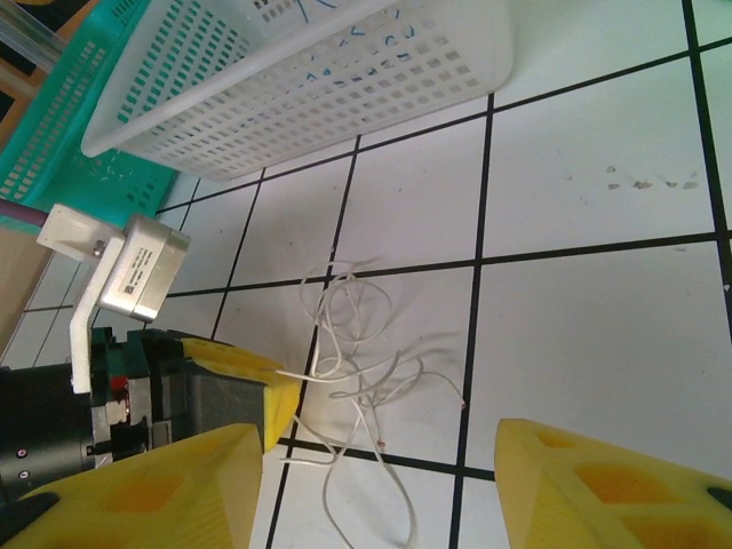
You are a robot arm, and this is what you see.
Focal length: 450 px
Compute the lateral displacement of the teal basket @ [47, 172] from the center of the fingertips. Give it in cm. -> left by 25.2 centimetres
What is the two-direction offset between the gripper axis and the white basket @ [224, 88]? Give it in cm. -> left by 8.0 centimetres; up by 5.6 centimetres
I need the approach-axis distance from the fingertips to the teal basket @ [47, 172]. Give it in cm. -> ~28.2 centimetres
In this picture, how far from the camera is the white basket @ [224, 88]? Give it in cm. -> ~24.6 centimetres
